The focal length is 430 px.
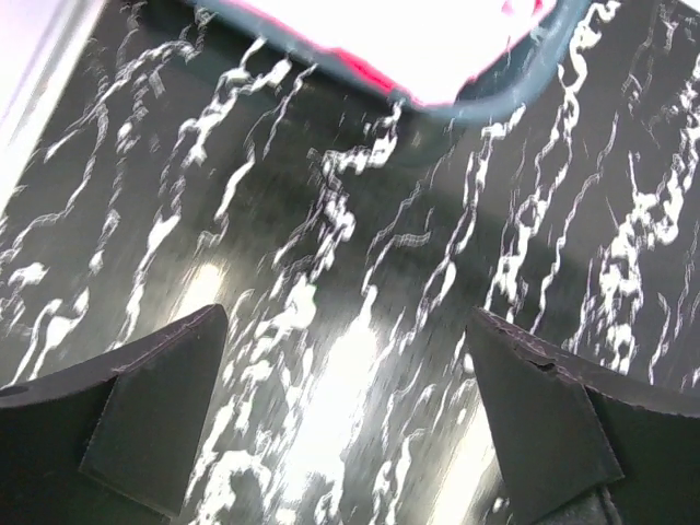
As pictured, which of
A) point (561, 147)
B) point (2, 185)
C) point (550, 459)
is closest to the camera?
point (550, 459)

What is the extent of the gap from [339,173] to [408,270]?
10.1cm

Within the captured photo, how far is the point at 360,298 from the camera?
36.2cm

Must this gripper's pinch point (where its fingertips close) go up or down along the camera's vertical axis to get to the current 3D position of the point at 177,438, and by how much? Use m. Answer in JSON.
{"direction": "down", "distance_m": 0.025}

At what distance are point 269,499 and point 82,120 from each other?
0.34m

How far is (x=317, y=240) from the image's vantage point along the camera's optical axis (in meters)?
0.36

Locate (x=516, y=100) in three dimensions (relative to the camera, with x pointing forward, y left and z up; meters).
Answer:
(0.299, -0.116, 0.117)

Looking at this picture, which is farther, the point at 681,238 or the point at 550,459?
the point at 681,238

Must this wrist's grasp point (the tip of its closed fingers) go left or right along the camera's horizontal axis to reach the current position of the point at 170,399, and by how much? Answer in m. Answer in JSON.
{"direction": "left", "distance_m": 0.043}

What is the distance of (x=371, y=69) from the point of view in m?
0.27

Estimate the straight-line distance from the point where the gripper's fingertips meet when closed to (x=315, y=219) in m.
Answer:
0.22

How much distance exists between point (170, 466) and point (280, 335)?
24.8 cm

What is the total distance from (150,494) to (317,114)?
31.7 centimetres

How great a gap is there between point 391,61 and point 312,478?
1.068ft

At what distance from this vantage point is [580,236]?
392 mm

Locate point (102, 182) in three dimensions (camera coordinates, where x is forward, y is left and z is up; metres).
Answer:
(0.331, 0.195, 0.066)

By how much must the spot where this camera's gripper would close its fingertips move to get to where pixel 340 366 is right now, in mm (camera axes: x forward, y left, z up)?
(210, 7, -65)

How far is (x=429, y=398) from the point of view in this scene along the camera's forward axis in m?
0.37

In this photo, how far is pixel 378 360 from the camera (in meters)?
0.36

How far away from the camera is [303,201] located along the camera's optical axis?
355mm

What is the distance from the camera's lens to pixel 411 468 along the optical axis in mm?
369

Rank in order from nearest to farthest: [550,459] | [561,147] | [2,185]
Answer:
[550,459] < [2,185] < [561,147]

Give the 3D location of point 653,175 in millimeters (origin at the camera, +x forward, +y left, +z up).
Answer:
(402, -288, 87)

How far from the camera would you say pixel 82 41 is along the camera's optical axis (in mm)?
329

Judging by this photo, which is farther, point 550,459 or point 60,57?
point 60,57

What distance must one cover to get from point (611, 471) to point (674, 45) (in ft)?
1.62
